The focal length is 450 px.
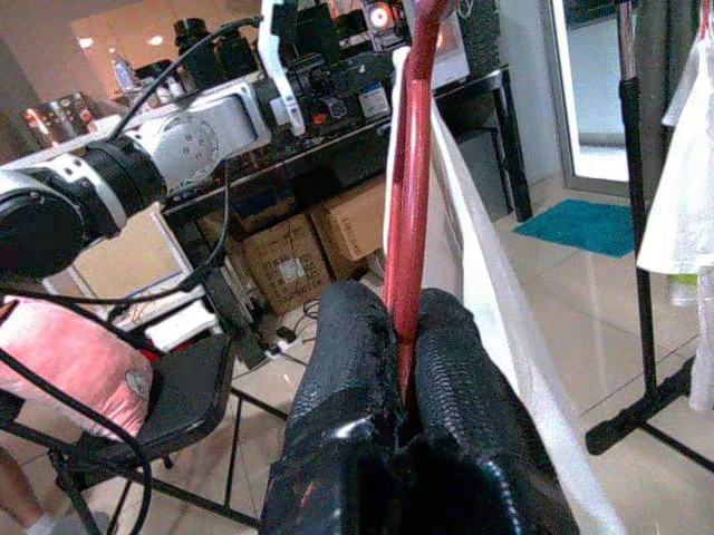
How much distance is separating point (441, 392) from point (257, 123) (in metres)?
0.374

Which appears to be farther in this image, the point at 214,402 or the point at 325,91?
the point at 214,402

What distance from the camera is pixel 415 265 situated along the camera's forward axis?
0.077 m

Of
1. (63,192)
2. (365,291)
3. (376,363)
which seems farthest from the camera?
(63,192)

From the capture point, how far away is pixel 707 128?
602 mm

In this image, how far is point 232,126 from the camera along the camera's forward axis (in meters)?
0.385

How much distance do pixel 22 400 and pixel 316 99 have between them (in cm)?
91.3

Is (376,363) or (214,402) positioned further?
(214,402)

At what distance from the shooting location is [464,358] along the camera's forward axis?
67 mm

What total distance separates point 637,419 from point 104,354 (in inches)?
44.75

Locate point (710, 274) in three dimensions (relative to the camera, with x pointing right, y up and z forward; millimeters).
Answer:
(512, -18, 651)

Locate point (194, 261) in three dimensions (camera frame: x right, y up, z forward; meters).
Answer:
(-0.518, 0.003, 1.442)

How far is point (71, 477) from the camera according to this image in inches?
36.38

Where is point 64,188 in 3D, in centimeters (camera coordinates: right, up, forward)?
(-20.4, 5.1, 31.3)

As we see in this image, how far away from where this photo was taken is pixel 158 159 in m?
0.351

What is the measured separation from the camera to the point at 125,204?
13.46 inches

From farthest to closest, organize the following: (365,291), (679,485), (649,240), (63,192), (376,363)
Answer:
(679,485)
(649,240)
(63,192)
(365,291)
(376,363)

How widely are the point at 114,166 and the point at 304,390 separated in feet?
1.083

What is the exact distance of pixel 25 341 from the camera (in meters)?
0.896

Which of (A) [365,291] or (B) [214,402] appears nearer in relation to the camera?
(A) [365,291]

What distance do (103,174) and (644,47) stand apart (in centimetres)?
95.9

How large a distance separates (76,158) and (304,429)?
34.3 centimetres

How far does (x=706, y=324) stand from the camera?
2.440 feet
